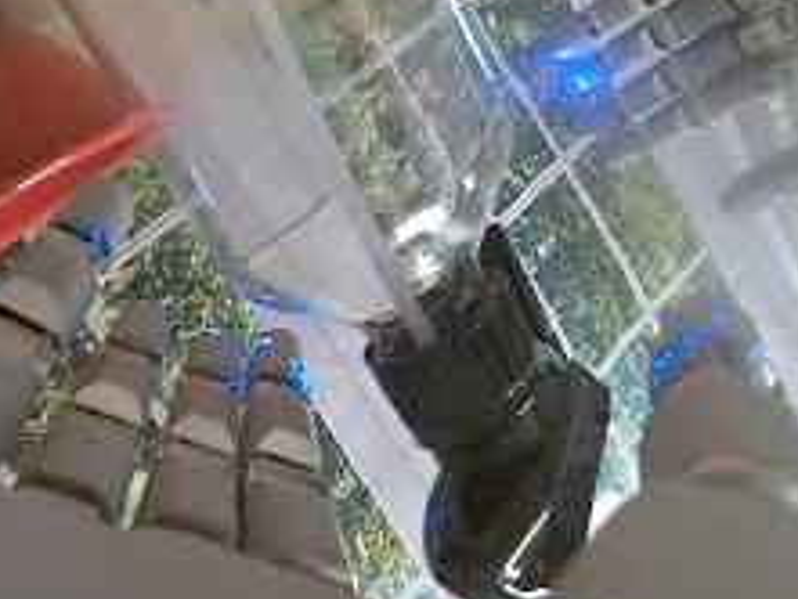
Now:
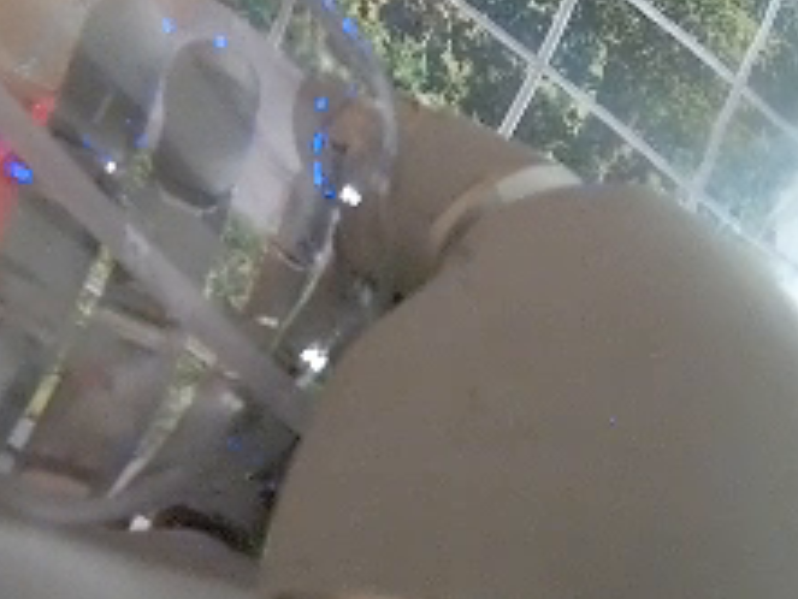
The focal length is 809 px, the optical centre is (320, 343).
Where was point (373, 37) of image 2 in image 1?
[368, 144]
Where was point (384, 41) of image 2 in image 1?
[376, 151]
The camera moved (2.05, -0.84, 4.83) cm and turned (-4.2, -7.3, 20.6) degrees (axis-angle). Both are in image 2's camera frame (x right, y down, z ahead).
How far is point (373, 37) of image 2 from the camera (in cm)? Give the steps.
Same point in image 1: (368, 144)
Lens distortion: small, but non-square pixels can throw off triangulation
Depth ≈ 70.9 cm
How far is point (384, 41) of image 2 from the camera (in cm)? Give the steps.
Same point in image 1: (376, 151)
Lens distortion: small, but non-square pixels can throw off triangulation
Depth ≈ 71.3 cm
